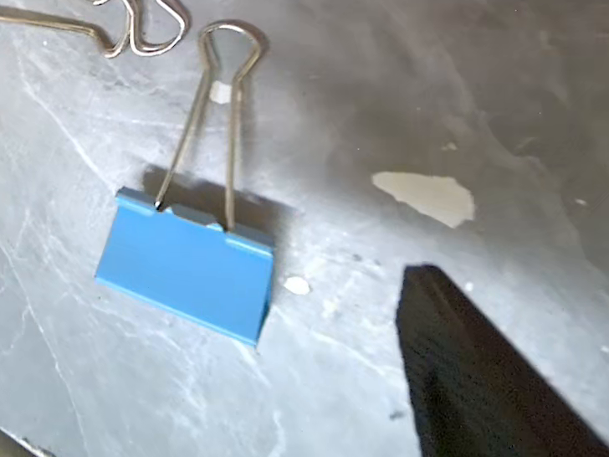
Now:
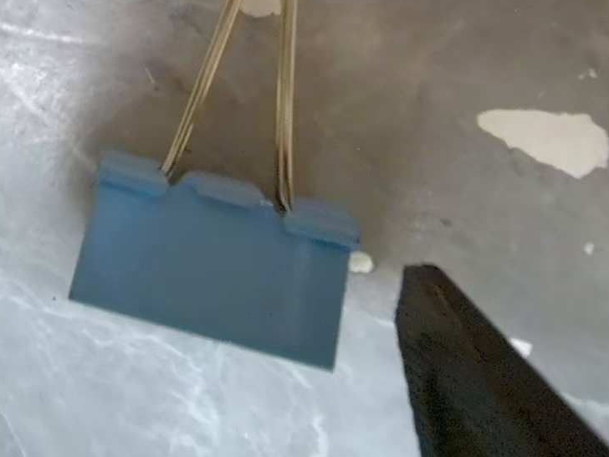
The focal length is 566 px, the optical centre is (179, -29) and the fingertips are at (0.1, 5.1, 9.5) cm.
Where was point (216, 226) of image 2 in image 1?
[185, 242]
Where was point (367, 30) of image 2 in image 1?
[292, 113]
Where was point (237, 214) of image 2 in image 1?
[198, 233]
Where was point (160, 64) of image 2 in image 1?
[162, 134]
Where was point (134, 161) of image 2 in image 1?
[137, 193]
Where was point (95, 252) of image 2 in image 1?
[109, 259]
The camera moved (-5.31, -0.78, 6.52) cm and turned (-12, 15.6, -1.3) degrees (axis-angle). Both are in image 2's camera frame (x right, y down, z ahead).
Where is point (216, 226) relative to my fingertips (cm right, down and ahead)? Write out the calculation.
Same point in image 1: (185, 242)
Lens distortion: small
Without the rotation = (185, 242) rotated by (12, -15.6, 1.3) degrees = (28, 112)
Parallax in x = 28 - 216 = -188 px
Pixels from centre = 28 - 179 = -151 px
Depth = (focal length * move right - pixels from centre * move ahead) / parallax = (566 * (-5.31) - (-151) * 6.52) / (-188) = (-3005.46 - (-984.52)) / (-188) = -2020.94 / (-188) = 10.7 cm
Right of the camera: about 0.7 cm
Down from the camera: about 4.5 cm
From the fingertips = (right, down, depth) - fingertips = (0.7, 4.5, 10.7) - (0.1, 5.1, 9.5) = (0.6, -0.6, 1.2) cm
Is that point where the fingertips would close? maybe
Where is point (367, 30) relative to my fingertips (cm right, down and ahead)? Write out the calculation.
Same point in image 1: (292, 113)
Lens distortion: small
Without the rotation = (292, 113) rotated by (12, -15.6, 1.3) degrees = (133, -10)
Parallax in x = 133 - 367 = -234 px
Pixels from centre = 133 - 179 = -46 px
Depth = (focal length * move right - pixels from centre * move ahead) / parallax = (566 * (-5.31) - (-46) * 6.52) / (-234) = (-3005.46 - (-299.92)) / (-234) = -2705.54 / (-234) = 11.6 cm
Right of the camera = (x - centre x) * depth / focal length = (367 - 179) * 11.6 / 566 = 3.9 cm
Down from the camera = (y - centre y) * depth / focal length = (30 - (-29)) * 11.6 / 566 = 1.2 cm
From the fingertips = (right, down, depth) - fingertips = (3.9, 1.2, 11.6) - (0.1, 5.1, 9.5) = (3.8, -3.9, 2.1) cm
Is that point where the fingertips would close? no
